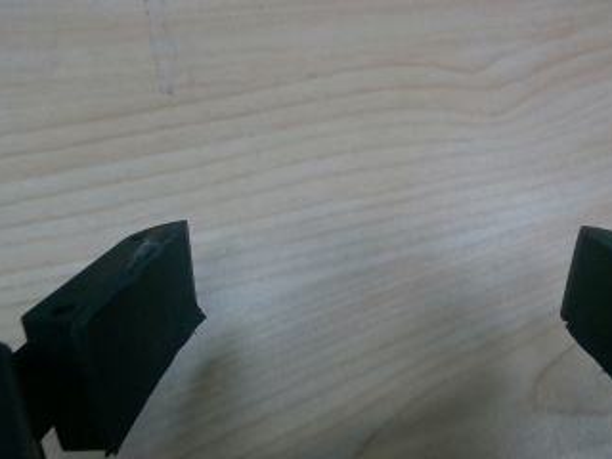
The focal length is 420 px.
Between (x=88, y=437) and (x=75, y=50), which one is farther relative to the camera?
(x=75, y=50)

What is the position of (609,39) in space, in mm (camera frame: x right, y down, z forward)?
(139, -88, 178)

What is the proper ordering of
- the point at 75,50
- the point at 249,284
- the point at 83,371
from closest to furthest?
1. the point at 83,371
2. the point at 249,284
3. the point at 75,50

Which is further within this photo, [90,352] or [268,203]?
[268,203]

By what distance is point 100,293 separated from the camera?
0.223 ft

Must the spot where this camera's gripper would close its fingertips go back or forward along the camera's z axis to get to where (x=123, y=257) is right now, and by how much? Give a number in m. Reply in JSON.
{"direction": "back", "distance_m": 0.033}

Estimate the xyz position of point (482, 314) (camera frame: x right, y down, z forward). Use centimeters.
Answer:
(5.0, 2.4, 11.3)

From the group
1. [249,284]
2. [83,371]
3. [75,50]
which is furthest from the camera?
[75,50]

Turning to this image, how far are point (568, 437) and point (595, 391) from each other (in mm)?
15

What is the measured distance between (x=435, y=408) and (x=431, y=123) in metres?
0.099

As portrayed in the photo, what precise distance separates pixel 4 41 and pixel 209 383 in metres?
0.166

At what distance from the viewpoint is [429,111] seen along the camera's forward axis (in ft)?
0.507

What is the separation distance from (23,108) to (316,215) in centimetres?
11.4

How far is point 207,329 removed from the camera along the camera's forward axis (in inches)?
4.45

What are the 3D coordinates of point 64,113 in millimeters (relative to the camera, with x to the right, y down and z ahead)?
(-86, -41, 155)

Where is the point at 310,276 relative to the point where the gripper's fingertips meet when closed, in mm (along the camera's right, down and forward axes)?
(-18, 6, 8)

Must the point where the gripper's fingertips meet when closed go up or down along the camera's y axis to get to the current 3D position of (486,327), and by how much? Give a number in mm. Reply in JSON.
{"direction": "down", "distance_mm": 20}

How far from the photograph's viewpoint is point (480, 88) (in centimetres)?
16.1

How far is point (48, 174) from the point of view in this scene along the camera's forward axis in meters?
0.141

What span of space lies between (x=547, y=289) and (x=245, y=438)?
9.2cm

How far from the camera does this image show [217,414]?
0.102 metres

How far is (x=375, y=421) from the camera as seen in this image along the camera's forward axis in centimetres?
10.0

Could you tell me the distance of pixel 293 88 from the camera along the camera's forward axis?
162 millimetres

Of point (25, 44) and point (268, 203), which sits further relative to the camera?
point (25, 44)

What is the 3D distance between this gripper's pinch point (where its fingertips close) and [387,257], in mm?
12

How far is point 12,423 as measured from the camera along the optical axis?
2.16 inches

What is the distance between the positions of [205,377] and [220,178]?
6.3 centimetres
